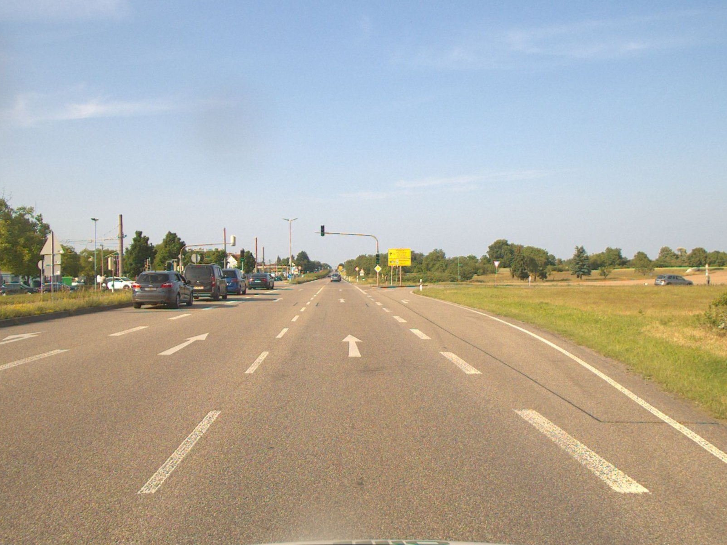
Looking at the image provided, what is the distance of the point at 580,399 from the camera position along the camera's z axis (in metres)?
8.95

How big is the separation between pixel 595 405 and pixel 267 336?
981 cm

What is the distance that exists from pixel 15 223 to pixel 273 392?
6059 centimetres

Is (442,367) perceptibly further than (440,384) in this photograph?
Yes

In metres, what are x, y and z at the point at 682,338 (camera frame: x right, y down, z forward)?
(7.07, 1.39, 16.37)

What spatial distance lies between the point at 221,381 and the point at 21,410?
9.23 ft

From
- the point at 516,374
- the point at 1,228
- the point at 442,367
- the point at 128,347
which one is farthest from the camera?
the point at 1,228

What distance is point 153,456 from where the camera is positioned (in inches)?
235

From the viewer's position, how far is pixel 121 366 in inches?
447

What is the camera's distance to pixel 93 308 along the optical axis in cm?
2667

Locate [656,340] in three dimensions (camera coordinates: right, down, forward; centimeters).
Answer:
(628, 139, 1587)

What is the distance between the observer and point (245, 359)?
12.5 m

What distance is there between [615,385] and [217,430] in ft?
18.8

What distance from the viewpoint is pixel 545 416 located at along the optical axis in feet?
25.9

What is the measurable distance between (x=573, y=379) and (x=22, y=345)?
34.7 feet

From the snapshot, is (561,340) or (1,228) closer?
(561,340)

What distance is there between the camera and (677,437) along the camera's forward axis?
6.94 meters

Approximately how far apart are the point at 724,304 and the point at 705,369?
7238 mm

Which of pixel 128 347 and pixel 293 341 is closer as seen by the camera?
pixel 128 347

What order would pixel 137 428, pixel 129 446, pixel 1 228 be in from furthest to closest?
1. pixel 1 228
2. pixel 137 428
3. pixel 129 446

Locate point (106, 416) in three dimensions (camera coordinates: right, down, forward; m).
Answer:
(-2.66, 1.42, 7.56)

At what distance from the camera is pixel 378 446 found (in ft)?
20.7

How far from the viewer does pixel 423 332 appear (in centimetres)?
1851
